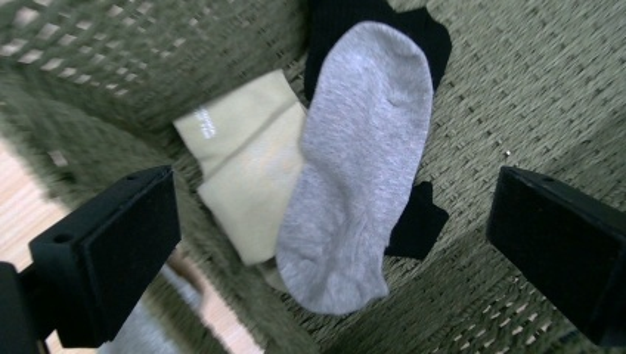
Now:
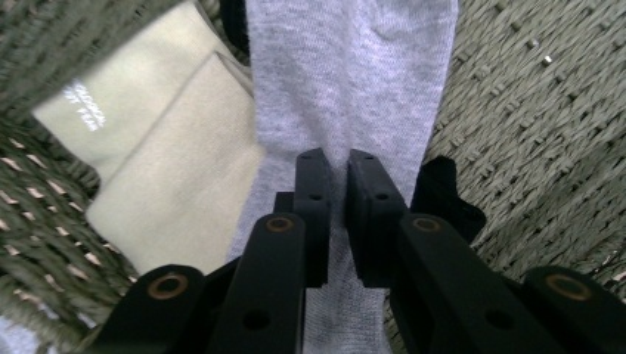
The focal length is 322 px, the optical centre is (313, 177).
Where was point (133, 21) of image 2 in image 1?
[239, 77]
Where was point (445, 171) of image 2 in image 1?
[427, 190]
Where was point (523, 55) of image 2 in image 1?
[476, 126]
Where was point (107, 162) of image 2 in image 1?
[212, 159]
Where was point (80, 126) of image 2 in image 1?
[200, 134]
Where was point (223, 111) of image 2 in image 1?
[298, 134]
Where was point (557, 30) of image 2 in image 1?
[496, 114]
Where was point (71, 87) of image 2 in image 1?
[199, 110]
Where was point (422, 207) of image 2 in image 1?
[413, 206]
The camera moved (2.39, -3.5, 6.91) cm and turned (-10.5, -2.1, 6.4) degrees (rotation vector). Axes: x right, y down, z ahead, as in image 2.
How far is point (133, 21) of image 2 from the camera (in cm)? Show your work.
Match in image 1: (239, 77)
Lens distortion: small
Without the rotation = (239, 77) rotated by (10.5, 2.1, -6.4) degrees = (231, 18)
Parallax in x = 231 − 133 = 98 px
Pixels from centre = 231 − 313 = -82 px
Depth = (focal length × move right − pixels from centre × move ahead) ÷ parallax = (322 × 2.39 − (-82) × 6.91) ÷ 98 = (769.58 − (-566.62)) ÷ 98 = 1336.2 ÷ 98 = 13.6 cm
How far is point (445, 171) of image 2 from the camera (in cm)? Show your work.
Match in image 1: (427, 190)
Lens distortion: small
Without the rotation = (427, 190) rotated by (10.5, 2.1, -6.4) degrees = (439, 117)
Parallax in y = 117 − 171 = -54 px
Pixels from centre = 117 − 177 = -60 px
Depth = (focal length × move down − pixels from centre × move ahead) ÷ parallax = (322 × (-3.5) − (-60) × 6.91) ÷ (-54) = (-1127 − (-414.6)) ÷ (-54) = -712.4 ÷ (-54) = 13.2 cm
